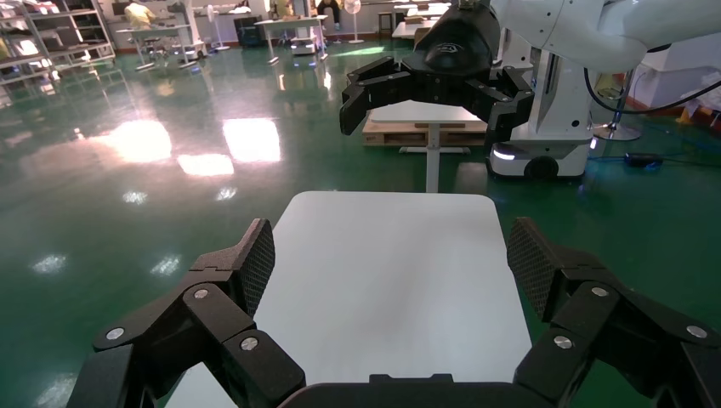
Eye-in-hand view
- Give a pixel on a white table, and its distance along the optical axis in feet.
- (x=390, y=280), 2.4 feet
